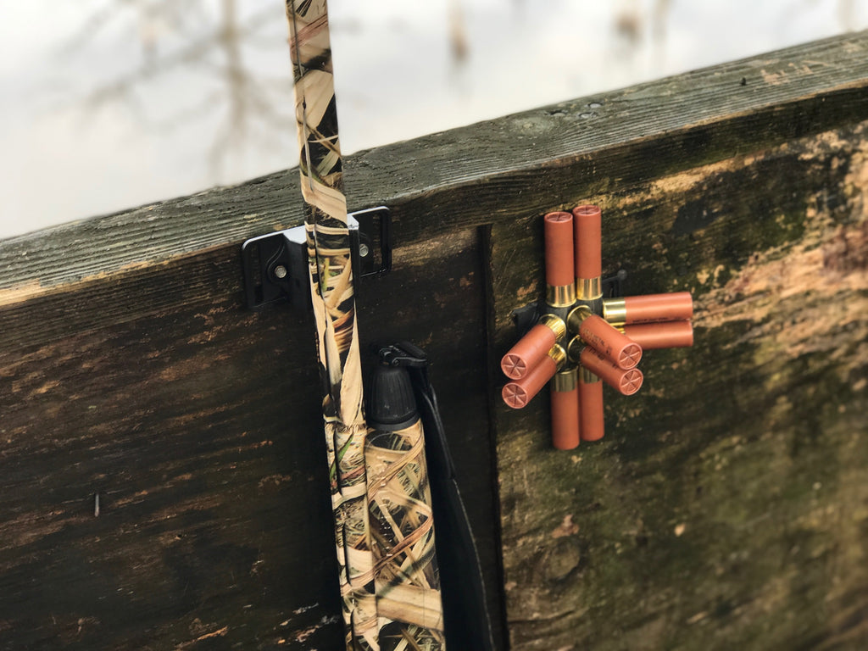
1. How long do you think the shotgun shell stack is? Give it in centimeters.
17.9 cm
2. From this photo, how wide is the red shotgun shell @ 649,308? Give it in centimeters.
2.1 cm
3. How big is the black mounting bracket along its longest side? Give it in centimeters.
10.3 cm
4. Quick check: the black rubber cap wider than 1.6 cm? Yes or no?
yes
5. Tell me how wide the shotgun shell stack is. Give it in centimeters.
11.7 cm
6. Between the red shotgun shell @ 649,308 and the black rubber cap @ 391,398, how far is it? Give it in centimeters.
21.3 cm
